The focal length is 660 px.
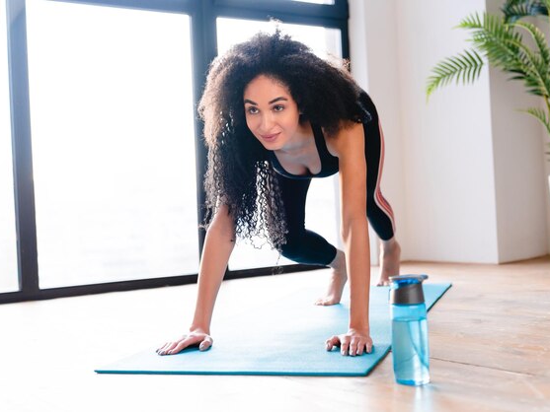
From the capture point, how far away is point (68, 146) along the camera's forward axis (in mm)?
3373

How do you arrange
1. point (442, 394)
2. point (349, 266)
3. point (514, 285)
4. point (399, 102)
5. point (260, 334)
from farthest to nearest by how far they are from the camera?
point (399, 102), point (514, 285), point (260, 334), point (349, 266), point (442, 394)

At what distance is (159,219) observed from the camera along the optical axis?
364cm

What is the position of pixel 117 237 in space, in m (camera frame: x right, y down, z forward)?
(-0.84, 0.17, 3.51)

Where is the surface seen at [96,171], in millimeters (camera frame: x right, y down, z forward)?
(-932, -178, 3434)

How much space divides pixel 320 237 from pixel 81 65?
6.03 feet

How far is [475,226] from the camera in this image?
3.73 m

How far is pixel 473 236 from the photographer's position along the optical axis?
12.3 ft

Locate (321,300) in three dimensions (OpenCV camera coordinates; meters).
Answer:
(0.17, 0.35, 2.46)

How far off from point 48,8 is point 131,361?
7.59 ft

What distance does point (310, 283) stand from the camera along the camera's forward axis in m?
3.29

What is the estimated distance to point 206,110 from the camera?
182cm

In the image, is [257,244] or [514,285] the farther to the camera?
[257,244]

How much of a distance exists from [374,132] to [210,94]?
2.35ft

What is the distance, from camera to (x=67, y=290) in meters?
3.30

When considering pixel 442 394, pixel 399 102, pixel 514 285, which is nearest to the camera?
pixel 442 394

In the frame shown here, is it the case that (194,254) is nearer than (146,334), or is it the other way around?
(146,334)

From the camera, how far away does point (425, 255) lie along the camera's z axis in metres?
4.01

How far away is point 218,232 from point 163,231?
1.93m

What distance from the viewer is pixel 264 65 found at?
1.66 meters

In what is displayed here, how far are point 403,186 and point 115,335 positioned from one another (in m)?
2.42

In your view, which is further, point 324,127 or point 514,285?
point 514,285

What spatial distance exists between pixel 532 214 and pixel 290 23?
185cm
